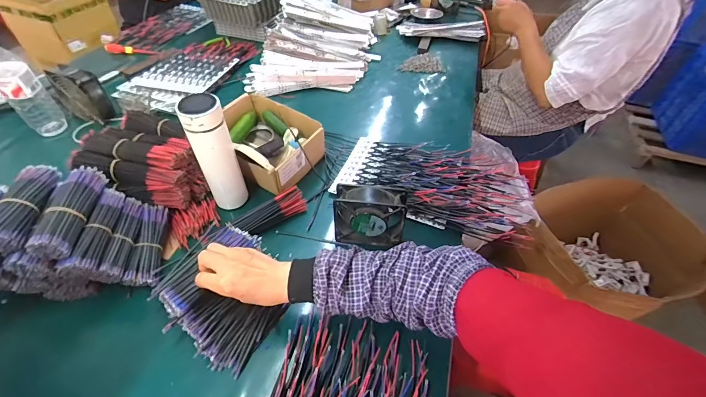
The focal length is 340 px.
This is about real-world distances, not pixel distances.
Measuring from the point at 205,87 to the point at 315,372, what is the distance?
755mm

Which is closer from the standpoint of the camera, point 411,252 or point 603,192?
point 411,252

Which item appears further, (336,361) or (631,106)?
(631,106)

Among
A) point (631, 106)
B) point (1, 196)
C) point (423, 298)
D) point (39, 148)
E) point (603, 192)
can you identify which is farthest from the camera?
point (631, 106)

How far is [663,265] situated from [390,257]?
1.28 m

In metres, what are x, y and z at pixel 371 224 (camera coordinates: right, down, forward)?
(0.031, 0.044, 0.564)

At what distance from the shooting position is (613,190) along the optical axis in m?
1.10

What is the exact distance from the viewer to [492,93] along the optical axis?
110.2cm

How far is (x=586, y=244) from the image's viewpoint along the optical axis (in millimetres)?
1281

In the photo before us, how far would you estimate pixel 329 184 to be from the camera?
0.70 meters

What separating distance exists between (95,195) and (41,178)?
3.11 inches

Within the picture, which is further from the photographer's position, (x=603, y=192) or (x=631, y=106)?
(x=631, y=106)

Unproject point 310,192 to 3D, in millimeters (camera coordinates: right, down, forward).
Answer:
(-89, -12, 694)

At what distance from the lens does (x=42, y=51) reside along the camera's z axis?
1.77m

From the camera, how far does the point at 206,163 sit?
57.5cm

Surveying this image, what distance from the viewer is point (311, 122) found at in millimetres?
707

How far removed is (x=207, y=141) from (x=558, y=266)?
0.96m

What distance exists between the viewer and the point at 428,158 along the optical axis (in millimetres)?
732

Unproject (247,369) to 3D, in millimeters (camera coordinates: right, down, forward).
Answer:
(-148, 240, 468)

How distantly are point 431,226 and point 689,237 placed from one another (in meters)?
0.97

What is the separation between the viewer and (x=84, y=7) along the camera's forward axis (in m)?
1.81

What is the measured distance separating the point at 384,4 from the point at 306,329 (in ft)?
4.31

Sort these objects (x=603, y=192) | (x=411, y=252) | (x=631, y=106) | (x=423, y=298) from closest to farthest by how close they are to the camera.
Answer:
(x=423, y=298)
(x=411, y=252)
(x=603, y=192)
(x=631, y=106)
